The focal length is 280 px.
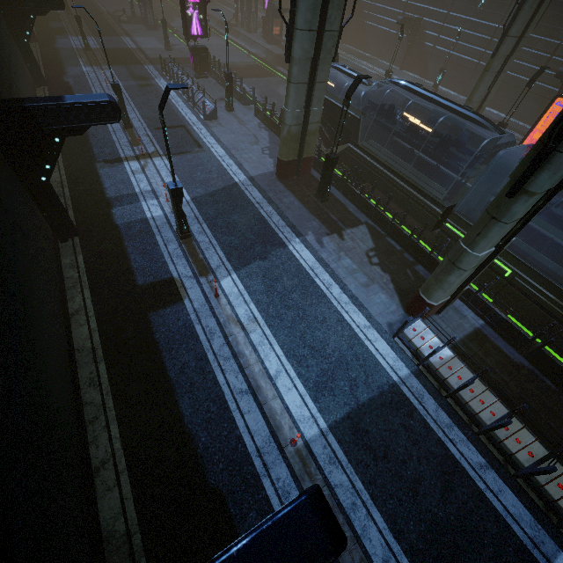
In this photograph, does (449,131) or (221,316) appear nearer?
(221,316)

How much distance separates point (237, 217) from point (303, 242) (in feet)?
11.3

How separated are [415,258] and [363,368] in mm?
6449

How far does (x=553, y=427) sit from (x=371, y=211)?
10.7 m

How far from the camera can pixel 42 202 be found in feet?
32.9

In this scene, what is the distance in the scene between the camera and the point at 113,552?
6059 millimetres

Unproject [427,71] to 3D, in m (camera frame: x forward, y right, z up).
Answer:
(33.97, 17.57, 25.32)

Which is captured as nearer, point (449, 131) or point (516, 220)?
point (516, 220)

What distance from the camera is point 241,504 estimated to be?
268 inches

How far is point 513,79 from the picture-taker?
27.3 metres

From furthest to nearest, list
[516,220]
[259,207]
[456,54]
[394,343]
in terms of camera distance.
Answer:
[456,54] > [259,207] > [394,343] > [516,220]

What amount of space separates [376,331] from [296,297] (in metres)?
3.21

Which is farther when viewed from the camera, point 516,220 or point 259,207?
point 259,207

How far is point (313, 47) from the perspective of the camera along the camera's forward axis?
11.9 m

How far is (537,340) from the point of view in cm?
1202

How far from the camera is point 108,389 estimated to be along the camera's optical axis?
8109 mm

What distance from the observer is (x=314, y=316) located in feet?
34.4

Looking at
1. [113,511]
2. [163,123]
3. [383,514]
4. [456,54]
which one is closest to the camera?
[113,511]

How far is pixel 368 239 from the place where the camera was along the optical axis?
13688 mm

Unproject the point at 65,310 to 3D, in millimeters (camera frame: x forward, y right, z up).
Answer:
(9516, -7300, -996)

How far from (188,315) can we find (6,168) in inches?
277

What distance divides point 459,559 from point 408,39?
4564 cm

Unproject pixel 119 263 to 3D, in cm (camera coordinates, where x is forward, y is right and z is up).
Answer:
(1106, -638, 71)
